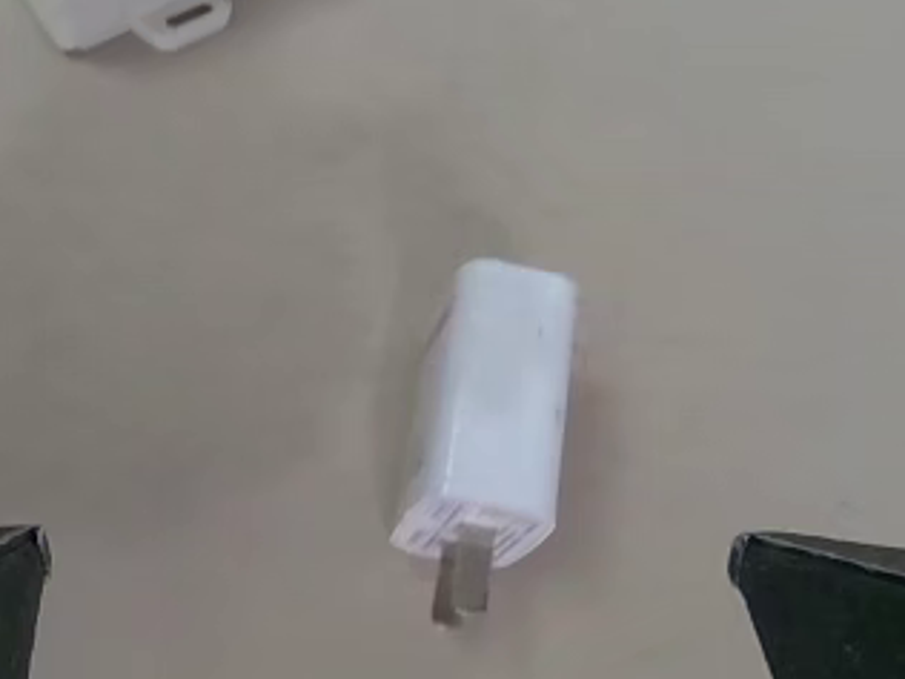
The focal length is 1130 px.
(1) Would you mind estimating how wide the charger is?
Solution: 0.9 inches.
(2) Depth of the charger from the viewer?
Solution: 7.4 inches.
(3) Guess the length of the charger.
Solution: 2.5 inches.
